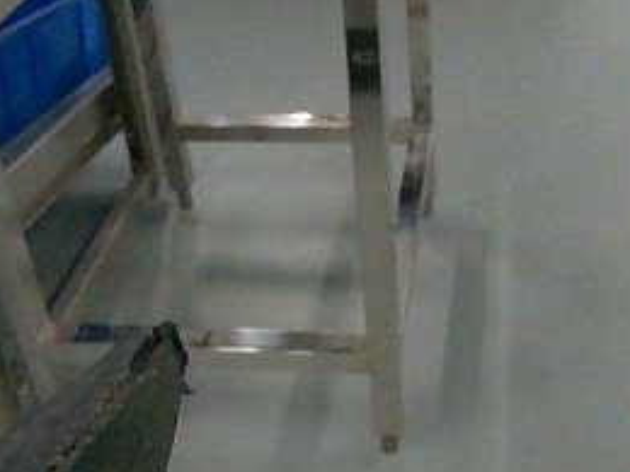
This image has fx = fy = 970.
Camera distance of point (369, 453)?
1.4 m

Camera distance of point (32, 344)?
1.4 m

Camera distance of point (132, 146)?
1.9 m

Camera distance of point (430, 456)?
1.4 m

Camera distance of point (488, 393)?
1.5 m

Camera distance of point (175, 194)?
2.0 m

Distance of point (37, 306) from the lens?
1.4 m

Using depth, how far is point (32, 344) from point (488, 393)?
0.6 m

